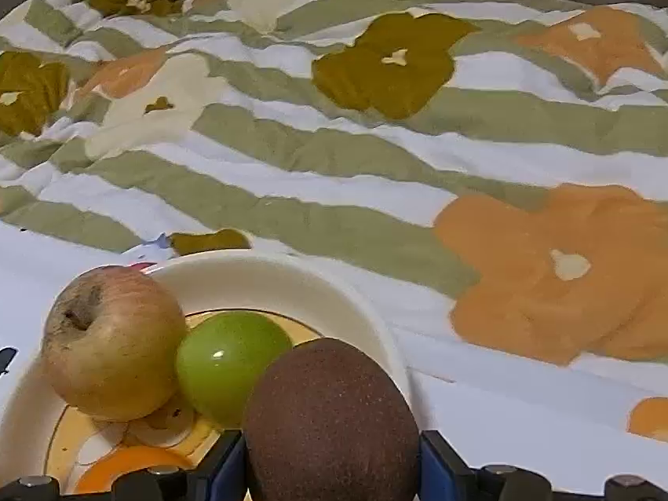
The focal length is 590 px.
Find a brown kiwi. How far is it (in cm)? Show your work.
Position in the image: (327, 425)
Endpoints: (248, 453), (417, 431)
Span in pixels = sqrt((417 - 248)^2 + (453 - 431)^2) = 170 px
Actual span: about 4.0 cm
Depth = focal length * actual span / span in pixels = 590 * 4.0 / 170 = 13.9 cm
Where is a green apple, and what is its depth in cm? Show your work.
Position in the image: (223, 357)
Endpoints: (195, 408), (256, 313)
Span in pixels = sqrt((256 - 195)^2 + (408 - 313)^2) = 113 px
Actual span: about 4.8 cm
Depth = focal length * actual span / span in pixels = 590 * 4.8 / 113 = 25.1 cm
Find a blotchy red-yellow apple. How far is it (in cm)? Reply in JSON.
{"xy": [114, 329], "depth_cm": 23.7}
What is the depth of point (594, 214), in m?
0.556
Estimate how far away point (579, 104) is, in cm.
63.3
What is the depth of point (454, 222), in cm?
59.2
